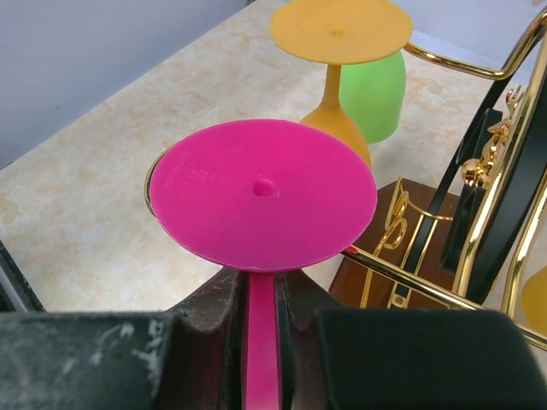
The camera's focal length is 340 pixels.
**Between the point at 255,197 and the point at 26,174, which is at greater depth?**
The more distant is the point at 26,174.

**The point at 379,55 is less than 24 centimetres from camera, true? True or false?**
True.

**What's the depth of the point at 343,143 in this frame?**
Roughly 13.4 centimetres.

**What's the camera's distance to the point at 330,178?**
The point at 330,178 sits about 12.0 centimetres away.

**Is the gap between the camera and the point at 419,106 smaller than 20 centimetres? True or false?**
False.

**Taking 24 centimetres as the threshold, is the point at 290,178 beyond it from the camera? True or false?**
False.

**What distance is there between the point at 379,55 and the point at 330,178?**
Estimated: 8.8 centimetres.

